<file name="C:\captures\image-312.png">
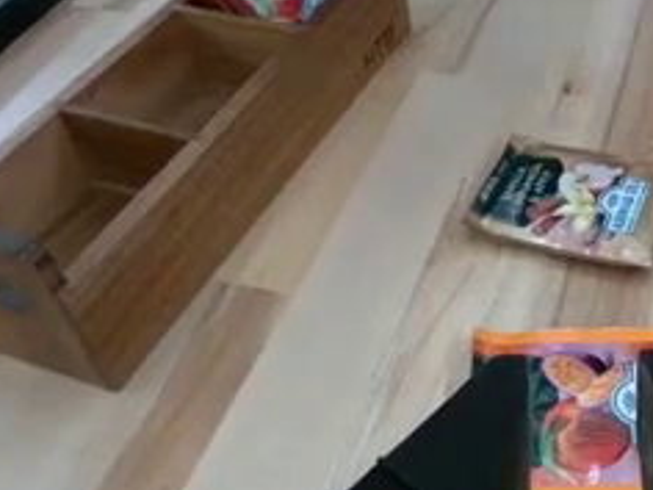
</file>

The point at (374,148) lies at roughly 39.9 cm from the camera.
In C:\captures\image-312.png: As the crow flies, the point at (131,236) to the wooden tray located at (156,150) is 5.9 cm.
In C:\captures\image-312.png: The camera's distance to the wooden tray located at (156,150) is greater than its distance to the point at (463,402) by 27.6 cm.
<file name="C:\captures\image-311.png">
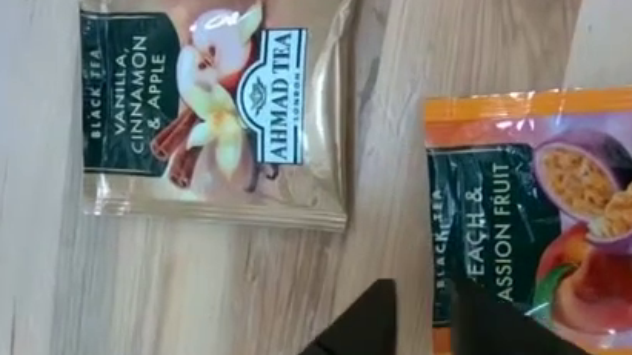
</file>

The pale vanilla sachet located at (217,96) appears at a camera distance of 13.1 cm.
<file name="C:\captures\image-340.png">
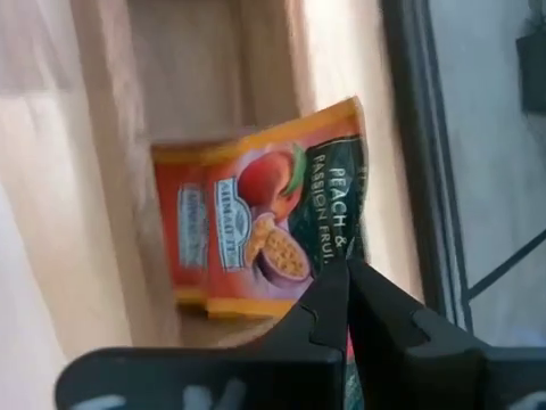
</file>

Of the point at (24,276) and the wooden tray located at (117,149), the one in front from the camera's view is the wooden tray located at (117,149).
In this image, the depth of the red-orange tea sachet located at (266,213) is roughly 12.8 cm.
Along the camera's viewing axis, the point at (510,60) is 201.1 cm out.
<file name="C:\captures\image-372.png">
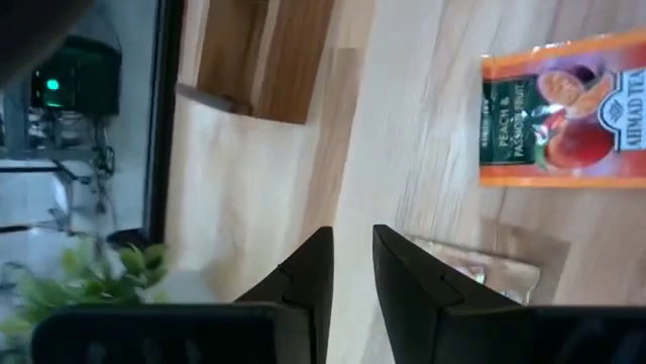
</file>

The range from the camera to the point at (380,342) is 21.5 cm.
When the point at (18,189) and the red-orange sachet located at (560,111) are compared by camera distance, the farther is the point at (18,189).
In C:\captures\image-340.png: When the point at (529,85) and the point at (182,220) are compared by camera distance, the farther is the point at (529,85).
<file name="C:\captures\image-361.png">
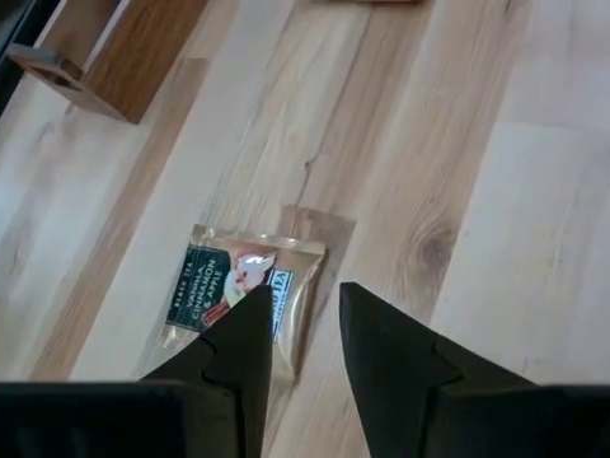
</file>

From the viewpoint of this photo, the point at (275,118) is 23.0 cm away.
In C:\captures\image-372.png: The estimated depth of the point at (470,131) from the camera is 17.4 cm.
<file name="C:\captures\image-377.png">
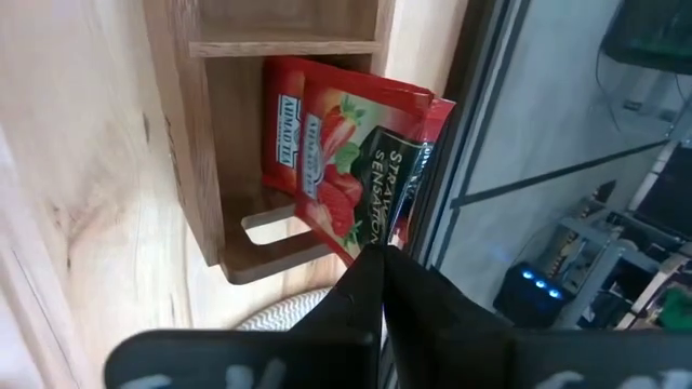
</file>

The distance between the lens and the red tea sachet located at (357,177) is 12.1 cm.
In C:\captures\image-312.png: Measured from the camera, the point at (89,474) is 30.6 cm away.
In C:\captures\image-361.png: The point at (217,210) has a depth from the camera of 22.4 cm.
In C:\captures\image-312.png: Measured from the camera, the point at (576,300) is 31.5 cm away.
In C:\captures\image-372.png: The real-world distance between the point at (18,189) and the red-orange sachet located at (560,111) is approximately 372.5 cm.
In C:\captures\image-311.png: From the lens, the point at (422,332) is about 12.2 cm away.
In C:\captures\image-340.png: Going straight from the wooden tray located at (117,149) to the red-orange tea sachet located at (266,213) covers 5.3 cm.
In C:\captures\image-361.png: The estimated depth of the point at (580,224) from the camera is 15.9 cm.
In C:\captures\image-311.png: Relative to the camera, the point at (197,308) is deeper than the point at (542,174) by 3.5 cm.
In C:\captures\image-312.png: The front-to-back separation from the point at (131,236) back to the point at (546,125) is 7.2 cm.
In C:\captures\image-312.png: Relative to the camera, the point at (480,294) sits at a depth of 32.7 cm.
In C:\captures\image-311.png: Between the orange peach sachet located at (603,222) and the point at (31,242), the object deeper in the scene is the point at (31,242).
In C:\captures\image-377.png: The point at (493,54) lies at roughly 22.6 cm from the camera.
